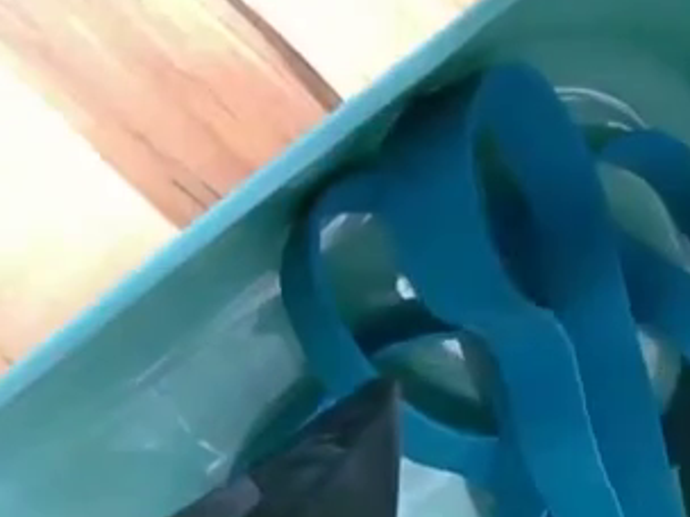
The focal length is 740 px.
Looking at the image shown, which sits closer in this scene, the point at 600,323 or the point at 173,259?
the point at 173,259

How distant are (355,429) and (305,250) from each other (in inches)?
2.85

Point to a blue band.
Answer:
[566,345]

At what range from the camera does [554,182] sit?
5.39 inches

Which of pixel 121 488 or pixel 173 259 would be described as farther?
pixel 121 488

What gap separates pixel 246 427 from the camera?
0.170 m

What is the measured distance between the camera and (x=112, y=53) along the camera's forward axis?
0.155 metres

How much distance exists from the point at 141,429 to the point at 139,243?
41mm

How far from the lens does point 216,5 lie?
0.154 meters

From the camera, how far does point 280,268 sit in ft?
0.523

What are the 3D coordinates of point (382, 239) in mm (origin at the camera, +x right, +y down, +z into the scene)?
(9, -4, 160)

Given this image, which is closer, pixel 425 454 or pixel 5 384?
pixel 5 384

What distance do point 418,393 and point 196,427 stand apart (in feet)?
0.162

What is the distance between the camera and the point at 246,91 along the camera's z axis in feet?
0.517

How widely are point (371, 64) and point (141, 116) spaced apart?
0.155 ft

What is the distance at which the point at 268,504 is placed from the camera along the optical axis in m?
0.067

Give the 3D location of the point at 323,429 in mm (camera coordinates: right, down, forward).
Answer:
(-2, 20, 85)

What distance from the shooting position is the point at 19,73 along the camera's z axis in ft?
0.510
